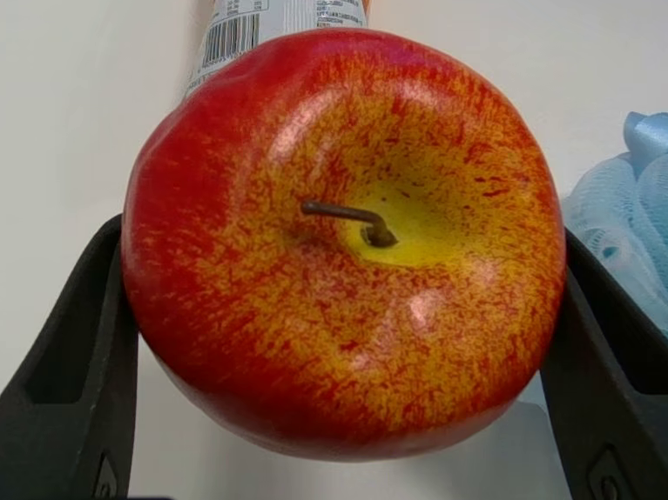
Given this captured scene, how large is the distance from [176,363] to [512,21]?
289mm

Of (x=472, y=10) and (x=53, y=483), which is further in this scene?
(x=472, y=10)

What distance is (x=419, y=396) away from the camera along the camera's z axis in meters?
0.080

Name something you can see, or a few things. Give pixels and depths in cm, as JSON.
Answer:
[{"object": "apple", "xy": [340, 243], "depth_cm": 8.5}]

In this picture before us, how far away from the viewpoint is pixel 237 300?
0.079 m

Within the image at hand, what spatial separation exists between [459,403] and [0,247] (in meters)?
0.229

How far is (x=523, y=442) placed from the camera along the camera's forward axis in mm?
220

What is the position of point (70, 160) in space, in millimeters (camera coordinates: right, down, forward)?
(-125, -43, 258)

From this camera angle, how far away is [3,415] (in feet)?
0.224

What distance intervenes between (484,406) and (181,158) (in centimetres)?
5.8

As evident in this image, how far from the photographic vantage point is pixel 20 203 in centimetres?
24.7

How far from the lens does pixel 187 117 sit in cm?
8.5

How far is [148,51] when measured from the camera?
0.287m

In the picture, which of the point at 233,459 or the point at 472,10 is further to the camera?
the point at 472,10

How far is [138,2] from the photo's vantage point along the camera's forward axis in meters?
0.301

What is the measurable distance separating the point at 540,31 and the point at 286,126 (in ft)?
0.880

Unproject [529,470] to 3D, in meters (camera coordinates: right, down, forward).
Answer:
(0.073, 0.083, 0.216)

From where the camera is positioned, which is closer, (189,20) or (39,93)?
(39,93)
